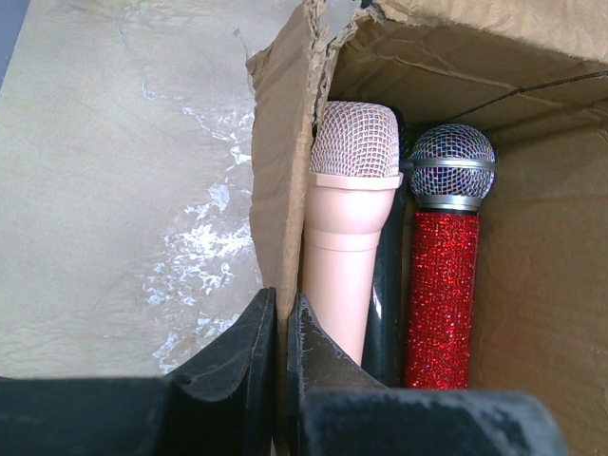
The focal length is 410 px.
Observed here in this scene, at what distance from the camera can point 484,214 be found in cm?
25.1

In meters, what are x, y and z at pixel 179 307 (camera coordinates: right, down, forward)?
(-0.093, 0.059, 0.305)

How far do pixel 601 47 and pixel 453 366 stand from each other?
174 millimetres

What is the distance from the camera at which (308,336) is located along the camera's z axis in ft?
0.316

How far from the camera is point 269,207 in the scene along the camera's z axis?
0.479ft

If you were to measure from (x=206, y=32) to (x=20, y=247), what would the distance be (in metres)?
0.218

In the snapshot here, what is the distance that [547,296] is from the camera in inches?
8.16

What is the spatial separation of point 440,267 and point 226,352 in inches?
7.07

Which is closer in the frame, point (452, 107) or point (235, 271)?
point (452, 107)

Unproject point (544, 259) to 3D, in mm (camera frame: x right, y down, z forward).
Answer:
(125, 16, 210)

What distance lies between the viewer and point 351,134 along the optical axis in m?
0.173

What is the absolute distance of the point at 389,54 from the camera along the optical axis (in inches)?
6.50

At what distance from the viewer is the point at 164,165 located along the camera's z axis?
31.5cm

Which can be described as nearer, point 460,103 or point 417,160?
point 460,103

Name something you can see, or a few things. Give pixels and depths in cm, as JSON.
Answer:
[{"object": "cardboard box", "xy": [563, 237], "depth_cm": 20.1}]

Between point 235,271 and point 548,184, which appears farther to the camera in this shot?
point 235,271

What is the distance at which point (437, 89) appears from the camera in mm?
198

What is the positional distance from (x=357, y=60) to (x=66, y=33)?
0.271m
